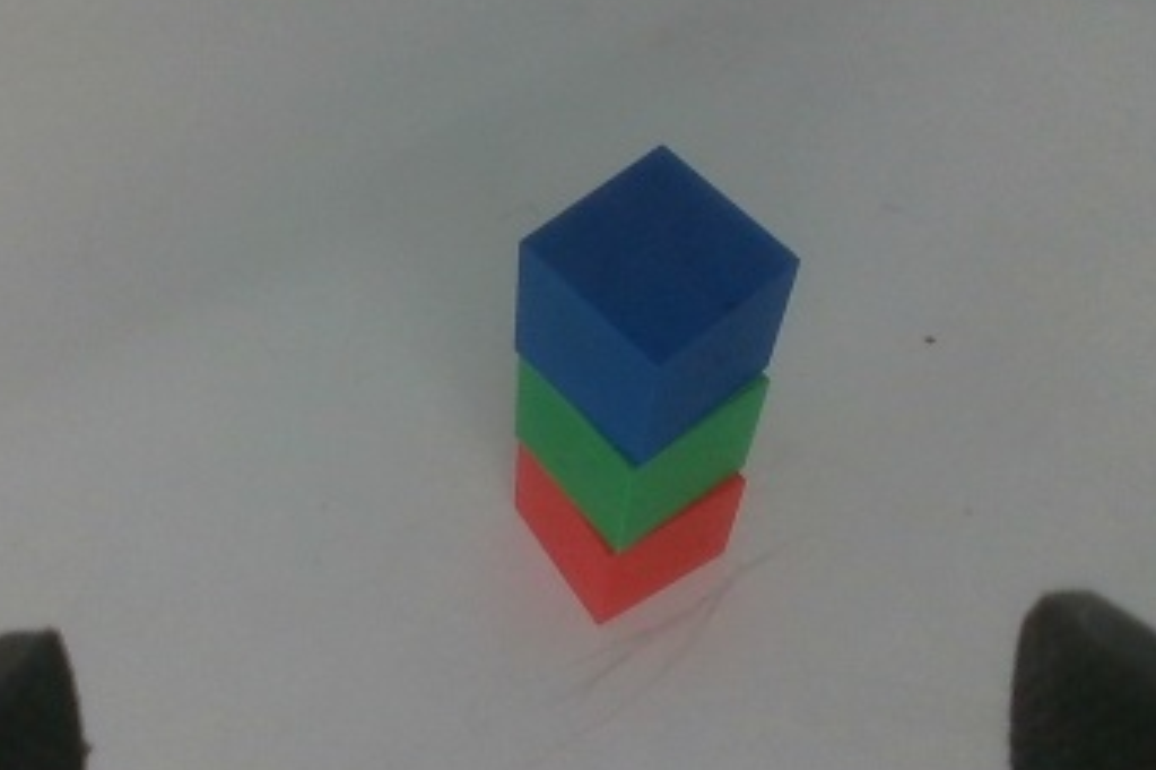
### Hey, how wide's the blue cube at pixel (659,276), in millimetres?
~68 millimetres

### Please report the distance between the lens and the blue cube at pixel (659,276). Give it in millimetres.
~369 millimetres

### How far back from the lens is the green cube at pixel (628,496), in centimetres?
~41.5 centimetres

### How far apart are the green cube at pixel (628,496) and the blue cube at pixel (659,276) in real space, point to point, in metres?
~0.074 metres

